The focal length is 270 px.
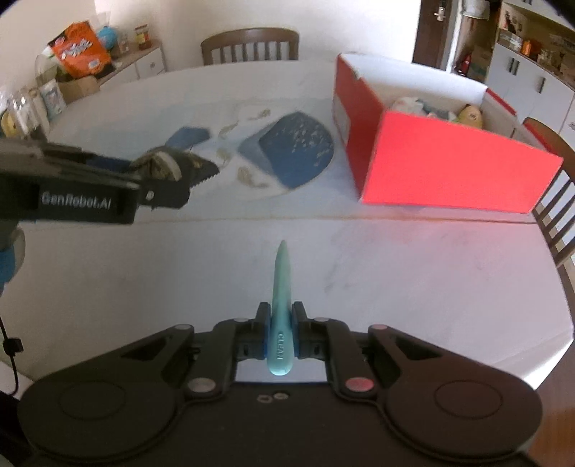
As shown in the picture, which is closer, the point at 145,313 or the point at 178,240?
the point at 145,313

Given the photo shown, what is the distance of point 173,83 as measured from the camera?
1.770ft

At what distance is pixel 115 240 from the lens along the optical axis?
0.250 metres

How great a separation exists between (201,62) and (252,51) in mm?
279

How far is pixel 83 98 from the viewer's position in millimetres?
623

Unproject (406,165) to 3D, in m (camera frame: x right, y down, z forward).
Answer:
(0.119, -0.076, 0.227)

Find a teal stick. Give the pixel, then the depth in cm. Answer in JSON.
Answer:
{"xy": [282, 287], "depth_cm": 13.4}

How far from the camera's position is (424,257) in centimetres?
23.1

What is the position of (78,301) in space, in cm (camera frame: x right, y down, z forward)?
(-20.1, 5.5, 20.5)

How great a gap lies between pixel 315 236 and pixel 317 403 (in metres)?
0.202

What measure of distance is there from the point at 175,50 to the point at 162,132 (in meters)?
1.101

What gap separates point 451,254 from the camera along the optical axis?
23.2 centimetres

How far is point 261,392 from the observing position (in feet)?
0.181

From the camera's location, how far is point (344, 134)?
0.329 meters

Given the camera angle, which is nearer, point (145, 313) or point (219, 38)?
point (145, 313)

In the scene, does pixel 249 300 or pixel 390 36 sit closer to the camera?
pixel 249 300

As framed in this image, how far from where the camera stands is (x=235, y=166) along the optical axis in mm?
314

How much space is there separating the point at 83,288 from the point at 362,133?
325mm
